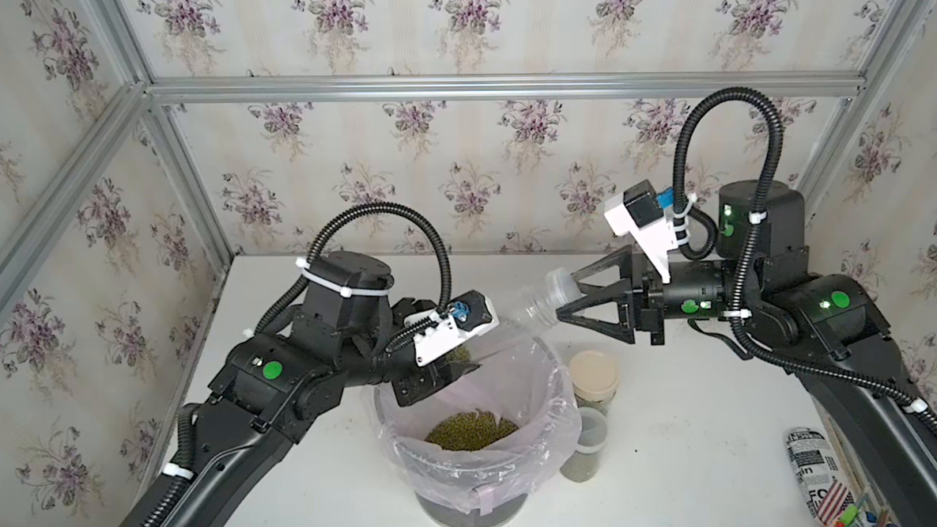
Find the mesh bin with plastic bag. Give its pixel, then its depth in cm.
(473, 449), 66.1 cm
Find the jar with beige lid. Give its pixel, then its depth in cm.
(595, 383), 85.6 cm
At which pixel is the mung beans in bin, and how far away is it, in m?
(467, 431), 0.933 m
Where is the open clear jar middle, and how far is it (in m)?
(581, 467), 0.903 m
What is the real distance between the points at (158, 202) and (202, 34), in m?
0.314
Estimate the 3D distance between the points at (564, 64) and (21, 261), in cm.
81.8
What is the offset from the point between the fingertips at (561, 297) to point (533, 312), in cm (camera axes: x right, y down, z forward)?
-3.1, 1.6, -1.5
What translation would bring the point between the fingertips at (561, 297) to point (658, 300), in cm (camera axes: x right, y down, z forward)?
7.8, 0.5, -7.8
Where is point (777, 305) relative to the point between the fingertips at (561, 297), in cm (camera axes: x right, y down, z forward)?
16.4, 1.0, -12.6
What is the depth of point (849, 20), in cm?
92.2
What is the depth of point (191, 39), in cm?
91.9
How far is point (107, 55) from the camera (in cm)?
87.9
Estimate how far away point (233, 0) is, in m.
0.878
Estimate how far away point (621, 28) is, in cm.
93.8
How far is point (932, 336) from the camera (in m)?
0.872
